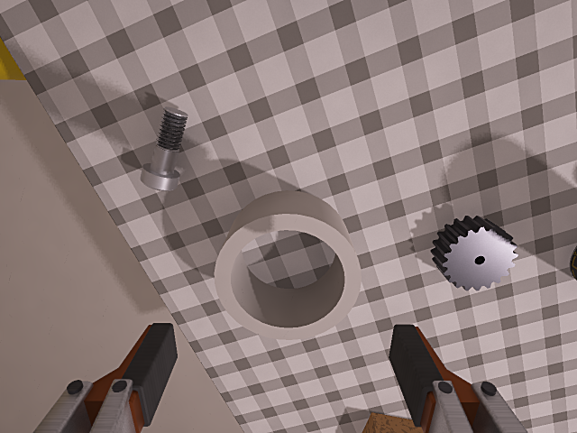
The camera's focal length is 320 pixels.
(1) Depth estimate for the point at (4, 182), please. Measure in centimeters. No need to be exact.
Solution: Close to 108 centimeters.
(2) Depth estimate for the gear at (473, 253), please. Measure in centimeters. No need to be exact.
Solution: Close to 23 centimeters.
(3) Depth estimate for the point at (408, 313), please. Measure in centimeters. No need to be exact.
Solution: Close to 28 centimeters.
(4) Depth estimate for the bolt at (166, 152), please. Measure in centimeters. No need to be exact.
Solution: Close to 21 centimeters.
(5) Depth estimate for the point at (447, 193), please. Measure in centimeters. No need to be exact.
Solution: Close to 24 centimeters.
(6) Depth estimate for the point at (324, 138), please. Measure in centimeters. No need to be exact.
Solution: Close to 23 centimeters.
